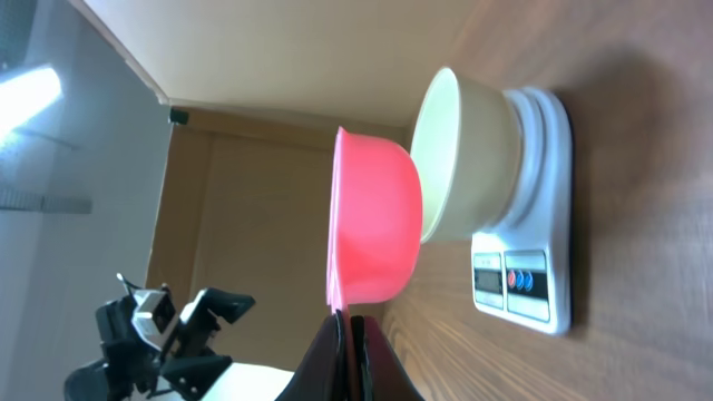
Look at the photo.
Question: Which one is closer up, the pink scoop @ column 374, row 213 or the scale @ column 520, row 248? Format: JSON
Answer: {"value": "pink scoop"}

